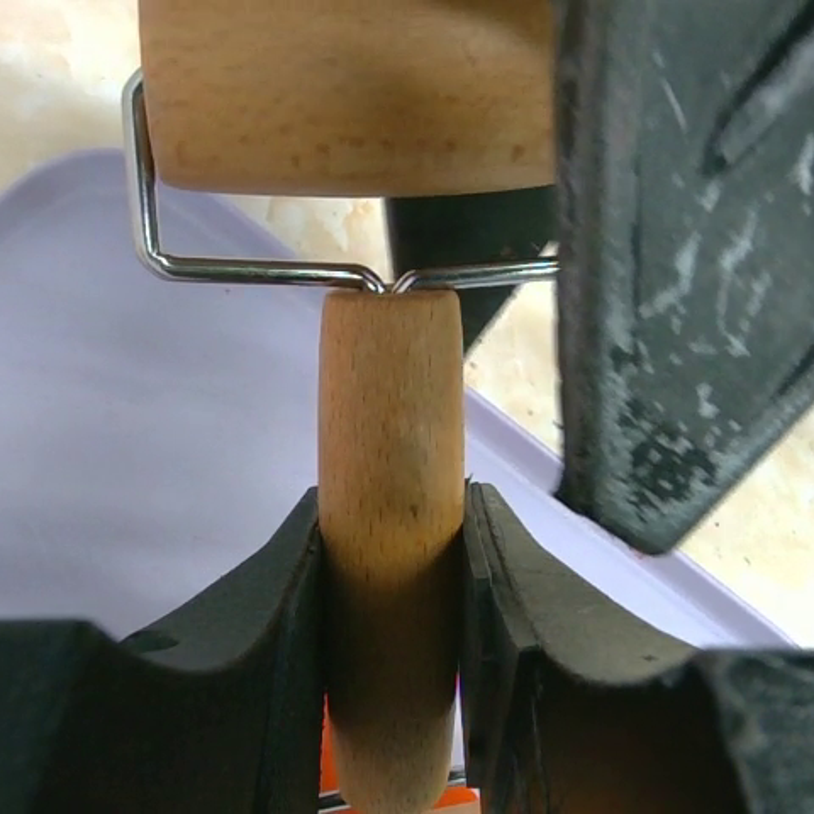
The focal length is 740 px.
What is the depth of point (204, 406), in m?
0.22
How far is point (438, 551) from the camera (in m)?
0.11
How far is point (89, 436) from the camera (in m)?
0.20
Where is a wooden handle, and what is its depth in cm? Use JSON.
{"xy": [390, 346], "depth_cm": 10.6}
